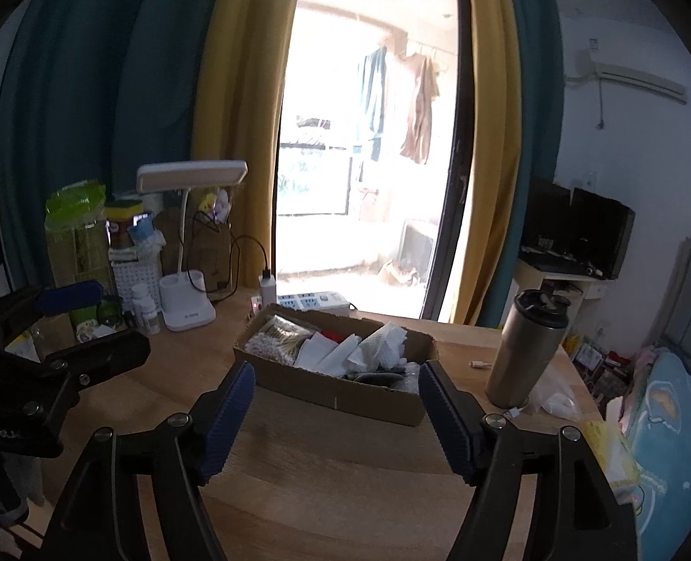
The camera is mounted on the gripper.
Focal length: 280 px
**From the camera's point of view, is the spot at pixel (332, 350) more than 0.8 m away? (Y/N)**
N.

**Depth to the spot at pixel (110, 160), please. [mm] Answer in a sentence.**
The spot at pixel (110, 160) has a depth from the camera of 486 mm.

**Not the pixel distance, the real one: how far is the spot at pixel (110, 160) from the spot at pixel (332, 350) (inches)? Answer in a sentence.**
The real-world distance between the spot at pixel (110, 160) and the spot at pixel (332, 350) is approximately 28.1 in.

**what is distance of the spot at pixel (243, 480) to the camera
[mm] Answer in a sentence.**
Relative to the camera, the spot at pixel (243, 480) sits at a depth of 230 mm.

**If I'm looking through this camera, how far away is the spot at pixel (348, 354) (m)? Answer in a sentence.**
In camera coordinates, the spot at pixel (348, 354) has a depth of 0.379 m.

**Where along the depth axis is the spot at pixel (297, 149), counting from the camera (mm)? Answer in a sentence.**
In camera coordinates, the spot at pixel (297, 149) has a depth of 1562 mm.

